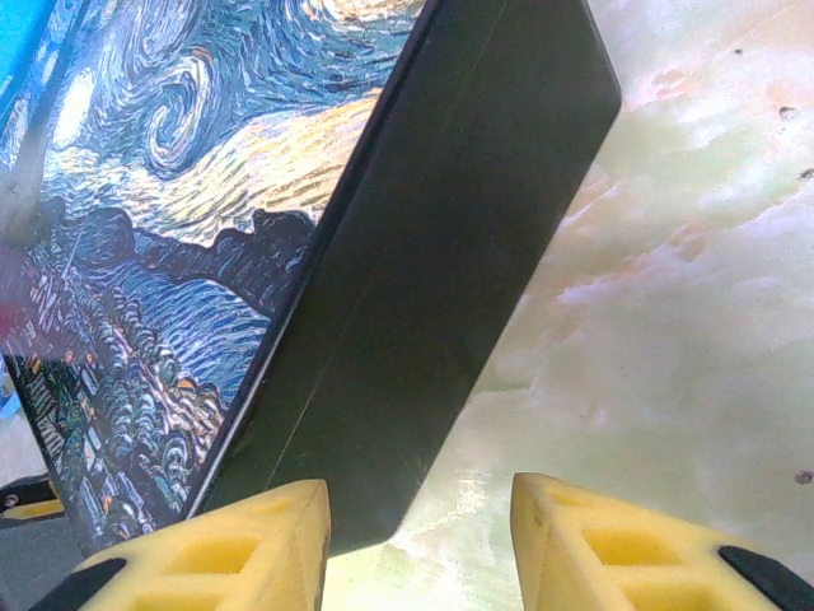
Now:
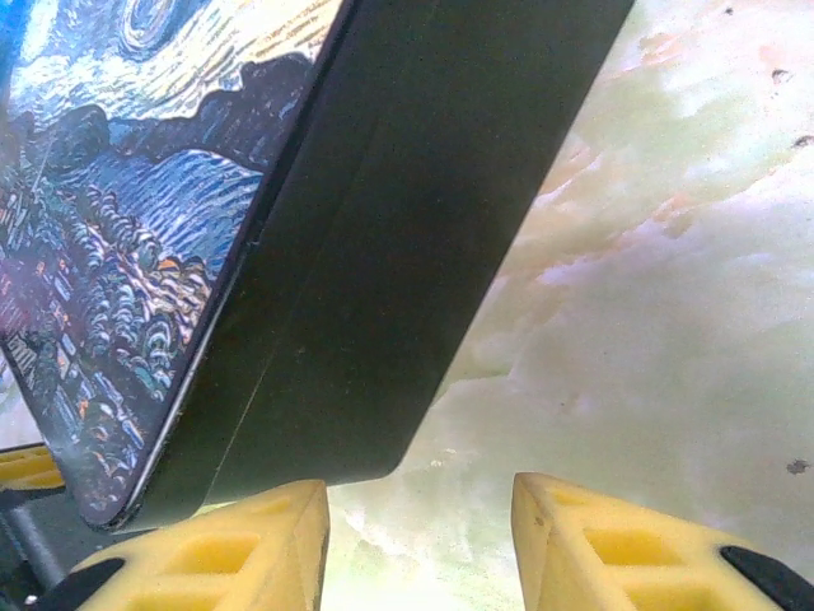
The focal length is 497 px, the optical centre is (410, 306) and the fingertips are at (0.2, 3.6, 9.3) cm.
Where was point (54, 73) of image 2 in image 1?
[84, 166]
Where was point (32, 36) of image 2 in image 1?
[65, 123]
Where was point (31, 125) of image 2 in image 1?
[62, 211]
